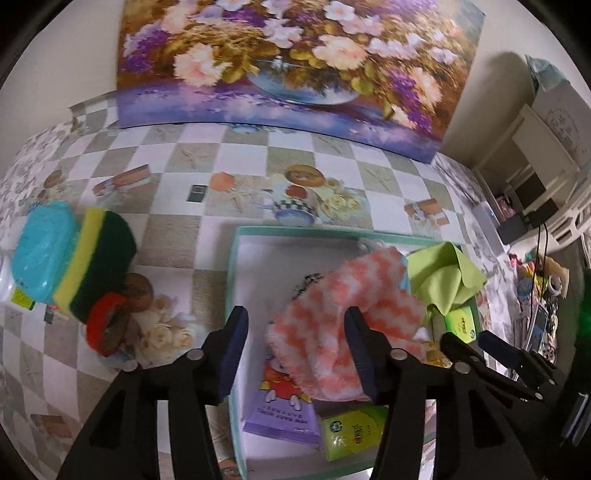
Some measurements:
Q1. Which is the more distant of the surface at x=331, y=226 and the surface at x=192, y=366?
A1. The surface at x=331, y=226 is farther.

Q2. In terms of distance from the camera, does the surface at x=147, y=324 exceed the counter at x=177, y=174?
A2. no

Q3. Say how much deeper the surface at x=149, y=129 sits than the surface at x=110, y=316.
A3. Estimated 0.144 metres.

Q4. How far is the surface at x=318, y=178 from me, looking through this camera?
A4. Roughly 0.284 metres.

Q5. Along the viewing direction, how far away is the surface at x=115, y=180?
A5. About 0.222 metres.

